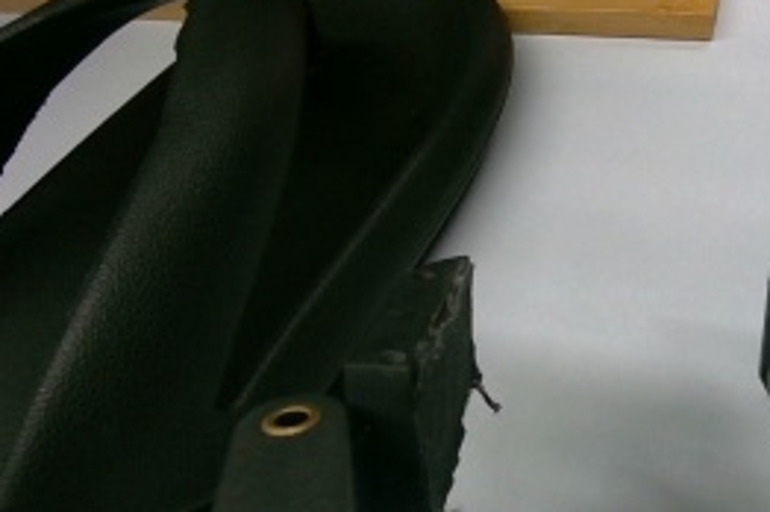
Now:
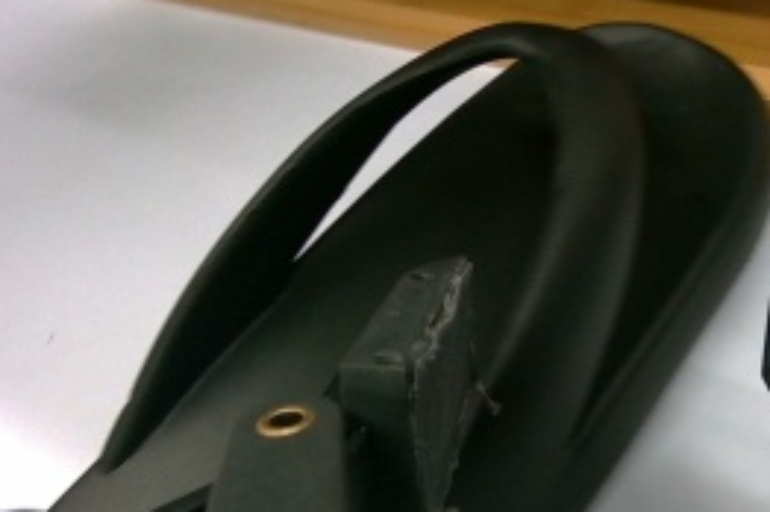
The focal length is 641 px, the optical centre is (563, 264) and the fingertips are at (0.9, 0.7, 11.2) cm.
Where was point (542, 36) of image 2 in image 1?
out of view
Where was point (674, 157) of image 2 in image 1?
[402, 85]
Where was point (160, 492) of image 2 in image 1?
out of view
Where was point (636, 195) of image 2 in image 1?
[292, 128]
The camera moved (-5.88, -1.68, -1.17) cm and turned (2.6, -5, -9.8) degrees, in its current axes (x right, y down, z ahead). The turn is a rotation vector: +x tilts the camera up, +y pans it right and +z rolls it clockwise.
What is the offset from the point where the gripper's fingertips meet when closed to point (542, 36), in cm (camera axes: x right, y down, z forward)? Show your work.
In image 1: out of view, so can't triangulate
Estimated depth ≈ 17.6 cm
Right of the camera = (x - centre x) * depth / focal length = (542 - 563) * 17.6 / 641 = -0.6 cm
Down from the camera = (y - centre y) * depth / focal length = (36 - 264) * 17.6 / 641 = -6.3 cm
Offset = (right, down, depth) - fingertips = (-0.6, -6.3, 17.6) - (0.9, 0.7, 11.2) = (-1.5, -7.0, 6.4) cm
Between the fingers? no
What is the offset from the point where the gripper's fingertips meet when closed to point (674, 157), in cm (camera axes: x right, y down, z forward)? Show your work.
In image 1: (402, 85)
Lens distortion: small
Without the rotation = (402, 85) rotated by (-2.6, 5, 9.8) degrees = (491, 99)
Shift in x = 491 - 674 = -183 px
Pixels from centre = 491 - 563 = -72 px
Depth = (focal length * move right - pixels from centre * move ahead) / shift = (641 * (-5.88) - (-72) * (-1.17)) / (-183) = (-3769.08 - 84.24) / (-183) = -3853.32 / (-183) = 21.1 cm
Right of the camera = (x - centre x) * depth / focal length = (674 - 563) * 21.1 / 641 = 3.7 cm
Down from the camera = (y - centre y) * depth / focal length = (157 - 264) * 21.1 / 641 = -3.5 cm
Offset = (right, down, depth) - fingertips = (3.7, -3.5, 21.1) - (0.9, 0.7, 11.2) = (2.8, -4.2, 9.9) cm
Between the fingers? no
